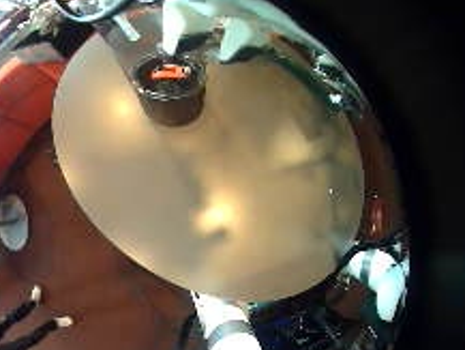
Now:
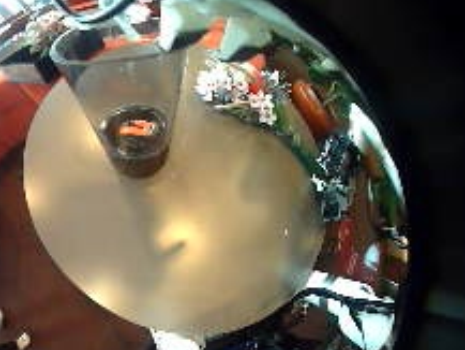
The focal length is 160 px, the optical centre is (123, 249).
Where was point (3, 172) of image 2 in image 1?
[31, 154]
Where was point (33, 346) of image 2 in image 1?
[71, 324]
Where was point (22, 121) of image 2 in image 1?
[43, 101]
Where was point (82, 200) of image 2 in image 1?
[118, 158]
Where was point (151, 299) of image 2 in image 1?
[196, 261]
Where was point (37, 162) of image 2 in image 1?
[68, 127]
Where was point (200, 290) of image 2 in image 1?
[249, 251]
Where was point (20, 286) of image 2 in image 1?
[57, 264]
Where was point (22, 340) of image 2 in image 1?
[59, 316]
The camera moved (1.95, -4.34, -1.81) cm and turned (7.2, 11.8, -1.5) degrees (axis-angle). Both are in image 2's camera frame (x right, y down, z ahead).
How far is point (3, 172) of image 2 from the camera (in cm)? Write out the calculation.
Match in image 1: (31, 154)
Lens distortion: too large to triangulate
Estimated depth ≈ 115.0 cm
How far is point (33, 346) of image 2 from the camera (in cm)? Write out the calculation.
Match in image 1: (71, 324)
Lens distortion: too large to triangulate
Estimated depth ≈ 128.3 cm
